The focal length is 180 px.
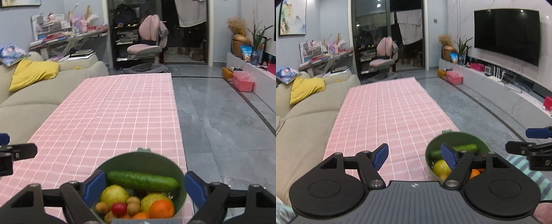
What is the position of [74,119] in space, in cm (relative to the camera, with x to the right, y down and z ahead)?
(-27.3, 2.9, 73.8)

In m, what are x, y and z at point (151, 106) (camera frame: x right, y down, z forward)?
(0.056, -0.023, 0.778)

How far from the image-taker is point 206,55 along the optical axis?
302.9 cm

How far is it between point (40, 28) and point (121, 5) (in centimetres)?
139.7

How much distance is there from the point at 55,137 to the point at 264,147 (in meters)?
1.279

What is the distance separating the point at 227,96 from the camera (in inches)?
70.18

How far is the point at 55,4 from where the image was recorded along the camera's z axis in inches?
89.77

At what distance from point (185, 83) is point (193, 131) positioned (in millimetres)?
1058

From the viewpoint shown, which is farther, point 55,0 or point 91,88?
point 55,0

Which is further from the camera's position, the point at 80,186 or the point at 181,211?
the point at 181,211

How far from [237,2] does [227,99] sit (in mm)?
1939

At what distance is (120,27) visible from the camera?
2601mm

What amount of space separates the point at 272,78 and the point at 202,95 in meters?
0.821

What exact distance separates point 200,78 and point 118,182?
2297 mm

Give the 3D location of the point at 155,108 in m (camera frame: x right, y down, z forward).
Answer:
(0.073, -0.015, 0.763)

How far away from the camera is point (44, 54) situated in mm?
1906

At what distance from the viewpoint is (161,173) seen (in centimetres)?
38.1

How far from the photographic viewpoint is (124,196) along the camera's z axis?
32.9 cm

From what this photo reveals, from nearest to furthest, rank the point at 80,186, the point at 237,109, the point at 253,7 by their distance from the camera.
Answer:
the point at 80,186 < the point at 237,109 < the point at 253,7

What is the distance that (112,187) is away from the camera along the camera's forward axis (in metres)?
0.341

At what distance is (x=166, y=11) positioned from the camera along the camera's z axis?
3160 millimetres

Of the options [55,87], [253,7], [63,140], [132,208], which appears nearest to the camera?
[132,208]

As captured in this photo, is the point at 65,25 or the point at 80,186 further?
the point at 65,25
